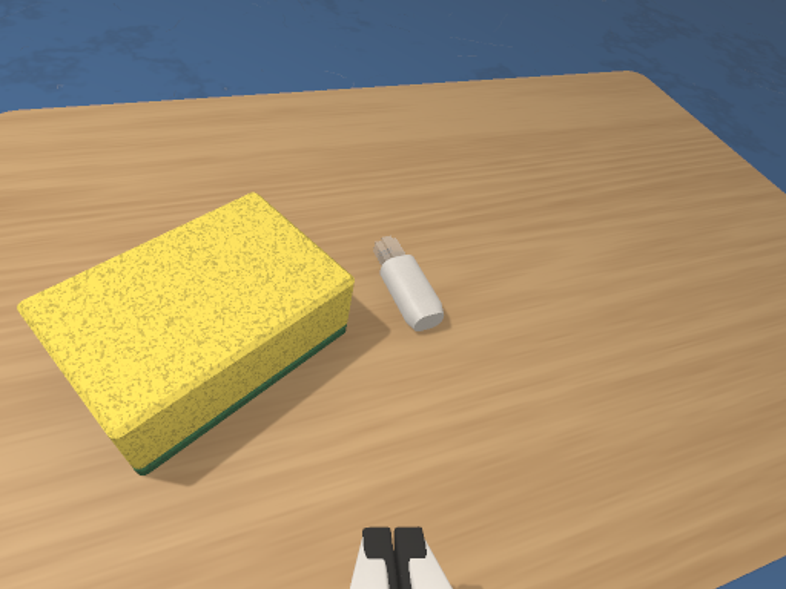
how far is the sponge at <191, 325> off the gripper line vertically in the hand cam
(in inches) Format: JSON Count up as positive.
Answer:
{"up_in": 1.9}
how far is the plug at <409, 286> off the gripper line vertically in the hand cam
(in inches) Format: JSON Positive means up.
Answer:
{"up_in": 2.0}
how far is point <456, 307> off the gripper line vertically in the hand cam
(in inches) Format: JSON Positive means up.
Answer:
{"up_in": 1.5}
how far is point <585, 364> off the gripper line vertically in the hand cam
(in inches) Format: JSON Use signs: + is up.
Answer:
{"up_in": 0.6}
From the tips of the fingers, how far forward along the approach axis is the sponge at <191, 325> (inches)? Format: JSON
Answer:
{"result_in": 2.2}
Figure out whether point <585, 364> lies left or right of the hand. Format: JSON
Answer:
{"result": "right"}
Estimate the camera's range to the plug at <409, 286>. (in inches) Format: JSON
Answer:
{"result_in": 8.7}
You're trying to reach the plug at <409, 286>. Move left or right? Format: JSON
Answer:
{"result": "right"}
